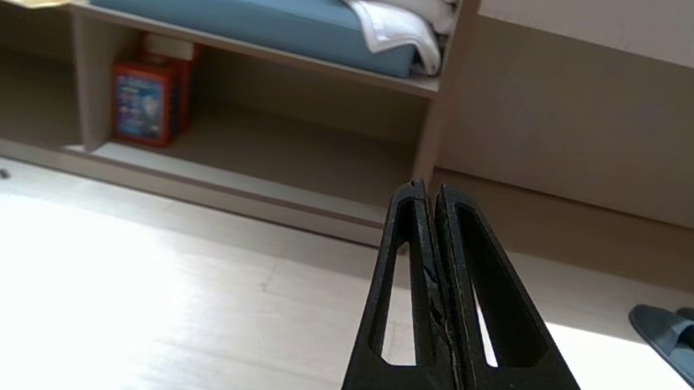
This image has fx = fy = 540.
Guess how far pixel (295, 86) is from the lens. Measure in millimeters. Roughly 1708 millimeters.
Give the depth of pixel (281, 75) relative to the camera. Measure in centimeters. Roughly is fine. Roughly 169 centimeters.
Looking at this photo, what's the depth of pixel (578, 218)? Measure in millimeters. Roughly 1657 millimeters from the viewpoint.
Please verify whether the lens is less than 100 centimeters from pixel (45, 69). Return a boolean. False
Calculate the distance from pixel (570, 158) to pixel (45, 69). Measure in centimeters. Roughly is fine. I get 164 centimeters.
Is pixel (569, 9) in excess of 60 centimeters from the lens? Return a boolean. True
